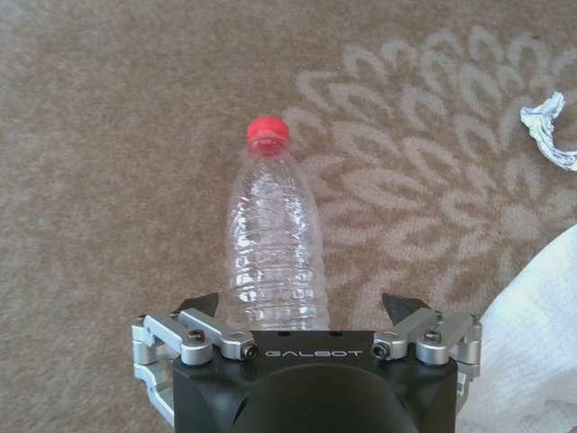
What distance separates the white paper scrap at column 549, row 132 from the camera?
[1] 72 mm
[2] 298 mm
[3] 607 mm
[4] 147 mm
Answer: [2] 298 mm
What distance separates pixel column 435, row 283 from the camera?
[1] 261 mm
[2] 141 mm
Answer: [1] 261 mm
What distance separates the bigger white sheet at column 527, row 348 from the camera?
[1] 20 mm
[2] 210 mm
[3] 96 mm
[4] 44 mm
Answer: [2] 210 mm
